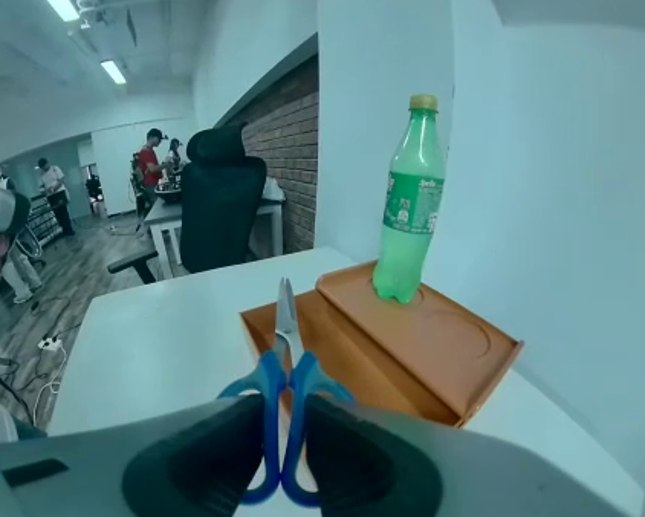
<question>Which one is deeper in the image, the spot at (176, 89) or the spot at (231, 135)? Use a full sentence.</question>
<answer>Of the spot at (231, 135) and the spot at (176, 89), the one farther from the camera is the spot at (176, 89).</answer>
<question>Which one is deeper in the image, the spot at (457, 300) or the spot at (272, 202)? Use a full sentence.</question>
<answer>Of the spot at (272, 202) and the spot at (457, 300), the one farther from the camera is the spot at (272, 202).</answer>
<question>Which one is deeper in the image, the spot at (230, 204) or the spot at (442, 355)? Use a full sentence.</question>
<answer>Of the spot at (442, 355) and the spot at (230, 204), the one farther from the camera is the spot at (230, 204).</answer>
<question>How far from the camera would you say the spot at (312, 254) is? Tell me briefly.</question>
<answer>The spot at (312, 254) is at a depth of 0.592 m.</answer>
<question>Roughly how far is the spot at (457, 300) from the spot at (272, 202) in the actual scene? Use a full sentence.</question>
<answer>A string stretched from the spot at (457, 300) to the spot at (272, 202) would measure 1.178 m.</answer>
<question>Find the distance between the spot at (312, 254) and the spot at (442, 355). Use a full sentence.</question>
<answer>Between the spot at (312, 254) and the spot at (442, 355), the distance is 0.419 m.</answer>
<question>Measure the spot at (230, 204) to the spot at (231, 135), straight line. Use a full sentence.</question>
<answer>The distance from the spot at (230, 204) to the spot at (231, 135) is 0.269 m.</answer>
